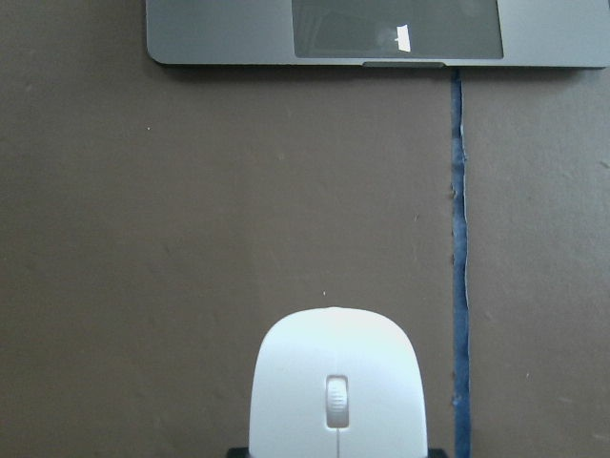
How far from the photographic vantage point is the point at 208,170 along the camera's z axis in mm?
261

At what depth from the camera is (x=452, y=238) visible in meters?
0.277

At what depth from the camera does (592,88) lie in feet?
1.002

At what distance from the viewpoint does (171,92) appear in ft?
0.862

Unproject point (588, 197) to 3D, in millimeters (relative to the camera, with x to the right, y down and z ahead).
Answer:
(189, -23, 294)

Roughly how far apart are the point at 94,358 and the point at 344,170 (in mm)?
177

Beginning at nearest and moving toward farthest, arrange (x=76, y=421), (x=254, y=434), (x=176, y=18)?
(x=254, y=434) → (x=76, y=421) → (x=176, y=18)

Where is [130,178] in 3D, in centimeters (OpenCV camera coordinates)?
(-10.0, -3.0, 25.4)

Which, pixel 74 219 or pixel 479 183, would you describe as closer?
pixel 74 219

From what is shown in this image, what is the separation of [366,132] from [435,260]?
0.090 meters

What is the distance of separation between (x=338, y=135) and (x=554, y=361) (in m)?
0.195

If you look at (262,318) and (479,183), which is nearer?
(262,318)

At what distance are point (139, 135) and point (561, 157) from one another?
0.270 metres

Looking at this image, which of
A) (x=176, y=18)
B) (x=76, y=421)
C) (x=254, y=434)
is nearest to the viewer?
(x=254, y=434)

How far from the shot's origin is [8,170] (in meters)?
0.245

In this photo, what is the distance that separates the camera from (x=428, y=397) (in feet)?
0.864

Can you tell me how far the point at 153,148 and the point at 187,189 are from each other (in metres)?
0.031

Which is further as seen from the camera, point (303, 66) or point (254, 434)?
point (303, 66)

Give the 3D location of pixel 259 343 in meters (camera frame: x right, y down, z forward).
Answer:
(-0.026, 0.064, 0.253)

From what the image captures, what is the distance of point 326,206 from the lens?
0.268 m

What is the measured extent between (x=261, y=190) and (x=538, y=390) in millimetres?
211

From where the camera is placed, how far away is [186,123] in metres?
0.262

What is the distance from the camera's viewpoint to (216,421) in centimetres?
24.5
